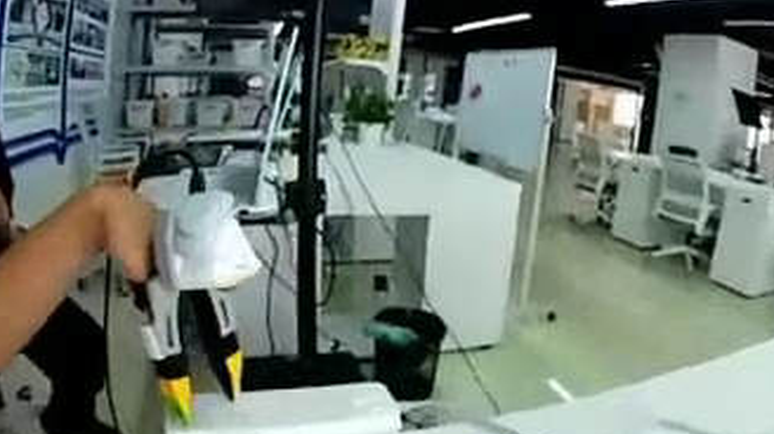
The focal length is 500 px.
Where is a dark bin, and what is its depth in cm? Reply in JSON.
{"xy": [402, 357], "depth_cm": 166.8}
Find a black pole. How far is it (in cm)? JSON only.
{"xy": [307, 185], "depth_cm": 82.9}
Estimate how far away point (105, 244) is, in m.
0.353
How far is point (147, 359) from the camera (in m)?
1.708
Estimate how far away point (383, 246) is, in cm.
288.9
